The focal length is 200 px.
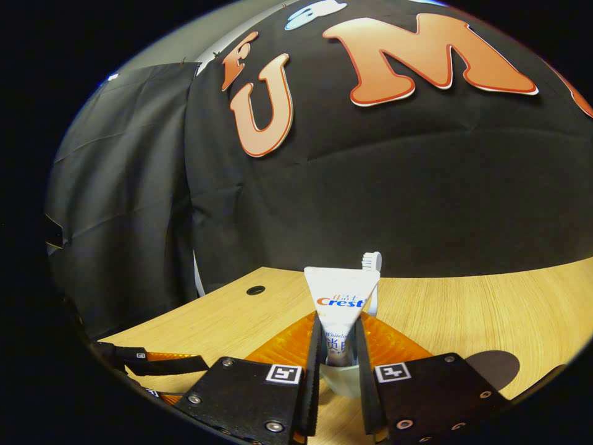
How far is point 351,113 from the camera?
0.288 metres

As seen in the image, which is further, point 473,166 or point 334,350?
point 473,166

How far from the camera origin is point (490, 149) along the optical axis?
155 mm

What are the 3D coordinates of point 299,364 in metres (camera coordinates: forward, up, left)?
(0.071, -0.075, 0.003)

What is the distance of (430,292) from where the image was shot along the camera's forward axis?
26.0 cm

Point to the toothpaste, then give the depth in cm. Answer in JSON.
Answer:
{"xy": [341, 300], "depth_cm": 12.5}

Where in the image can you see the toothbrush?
(372, 266)

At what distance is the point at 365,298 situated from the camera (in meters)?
0.120

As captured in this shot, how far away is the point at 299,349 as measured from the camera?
85 millimetres

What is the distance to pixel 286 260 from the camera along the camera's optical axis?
0.547m

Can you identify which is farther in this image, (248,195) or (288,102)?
(248,195)

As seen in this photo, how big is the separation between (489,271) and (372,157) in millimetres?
315

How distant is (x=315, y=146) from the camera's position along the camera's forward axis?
0.364 metres

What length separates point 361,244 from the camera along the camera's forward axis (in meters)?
0.373

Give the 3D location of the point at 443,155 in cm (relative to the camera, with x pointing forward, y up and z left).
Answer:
(21.4, 11.6, -20.8)

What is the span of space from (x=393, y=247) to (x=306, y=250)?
21.9cm

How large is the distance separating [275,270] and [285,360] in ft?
1.681

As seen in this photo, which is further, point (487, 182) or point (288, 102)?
point (288, 102)

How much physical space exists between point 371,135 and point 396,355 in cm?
33.0
